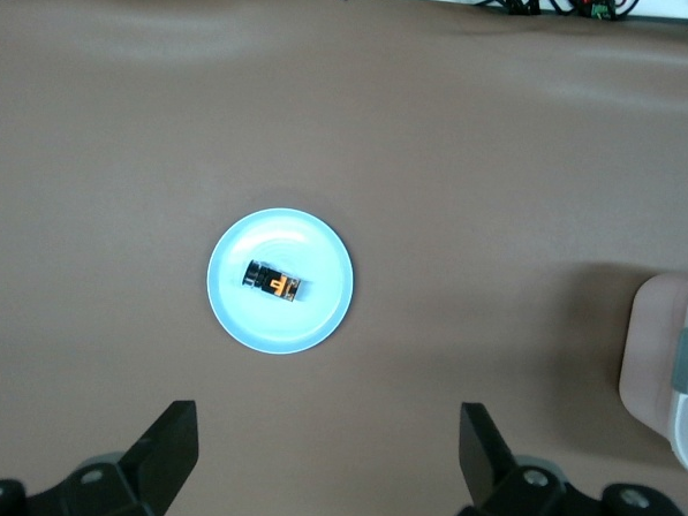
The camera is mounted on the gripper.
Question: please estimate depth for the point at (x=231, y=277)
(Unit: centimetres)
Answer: 58.5 centimetres

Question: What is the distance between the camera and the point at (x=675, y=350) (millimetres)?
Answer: 451 millimetres

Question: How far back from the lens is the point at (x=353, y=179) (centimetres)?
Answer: 58.9 centimetres

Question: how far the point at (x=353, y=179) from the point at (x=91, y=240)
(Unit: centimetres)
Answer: 35.3 centimetres

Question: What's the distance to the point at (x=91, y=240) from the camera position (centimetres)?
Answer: 59.2 centimetres

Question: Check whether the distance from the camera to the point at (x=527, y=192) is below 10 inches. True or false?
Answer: false

